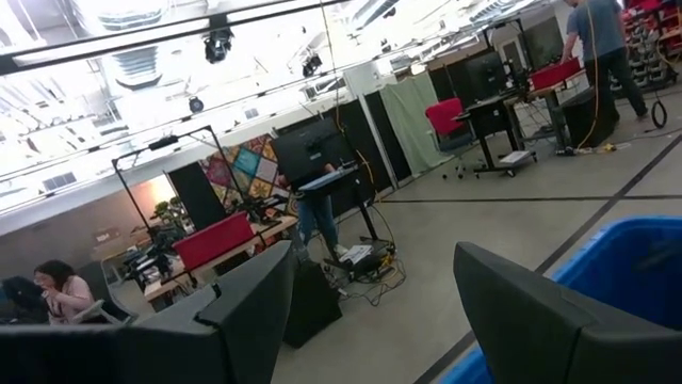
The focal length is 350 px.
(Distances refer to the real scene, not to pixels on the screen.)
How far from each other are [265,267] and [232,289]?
1.3 centimetres

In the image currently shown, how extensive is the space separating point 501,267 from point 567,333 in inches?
1.01

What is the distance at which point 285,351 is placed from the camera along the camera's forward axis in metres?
2.416

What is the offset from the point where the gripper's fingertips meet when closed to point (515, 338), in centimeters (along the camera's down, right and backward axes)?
(1.3, 2.7, 3.5)

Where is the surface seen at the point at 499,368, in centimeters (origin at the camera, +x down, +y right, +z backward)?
(4.2, 3.7, -8.1)

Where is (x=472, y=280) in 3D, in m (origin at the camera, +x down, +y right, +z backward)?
(0.024, 0.035, -0.093)

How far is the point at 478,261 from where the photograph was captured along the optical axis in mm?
90

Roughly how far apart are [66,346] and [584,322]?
74 mm

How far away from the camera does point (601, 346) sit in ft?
0.174

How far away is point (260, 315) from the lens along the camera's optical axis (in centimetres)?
7.6

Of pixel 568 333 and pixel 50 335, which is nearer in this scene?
pixel 50 335

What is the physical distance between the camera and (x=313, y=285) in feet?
8.358

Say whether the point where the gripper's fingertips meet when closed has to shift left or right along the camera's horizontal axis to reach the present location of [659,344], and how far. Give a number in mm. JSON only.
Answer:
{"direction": "right", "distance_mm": 31}

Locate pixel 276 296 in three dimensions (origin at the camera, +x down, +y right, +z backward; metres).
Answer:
(0.026, -0.017, -0.086)

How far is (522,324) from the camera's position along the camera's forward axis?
0.237 ft

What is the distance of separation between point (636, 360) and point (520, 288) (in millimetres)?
26

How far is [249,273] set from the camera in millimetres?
80

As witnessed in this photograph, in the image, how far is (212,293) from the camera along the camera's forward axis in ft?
0.232

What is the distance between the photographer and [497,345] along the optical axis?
82 mm

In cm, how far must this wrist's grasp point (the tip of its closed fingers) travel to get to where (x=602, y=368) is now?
6.5

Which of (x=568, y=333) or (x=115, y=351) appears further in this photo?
(x=568, y=333)

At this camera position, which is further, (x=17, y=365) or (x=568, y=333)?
(x=568, y=333)

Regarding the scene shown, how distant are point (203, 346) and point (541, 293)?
6.5 centimetres
